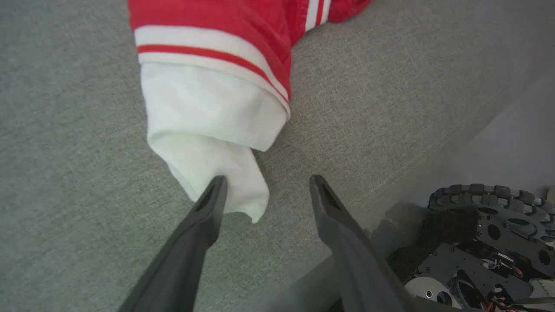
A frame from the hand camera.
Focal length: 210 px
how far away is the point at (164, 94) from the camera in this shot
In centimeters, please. Estimated at 9.7 cm.
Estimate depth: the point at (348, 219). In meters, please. It's roughly 0.077 m from the lens.
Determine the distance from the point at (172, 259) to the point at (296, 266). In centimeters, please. They're about 9.8 cm apart.
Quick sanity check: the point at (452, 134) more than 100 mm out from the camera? yes
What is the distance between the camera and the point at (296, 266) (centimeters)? Around 13.8 cm.
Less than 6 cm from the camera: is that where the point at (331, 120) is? no
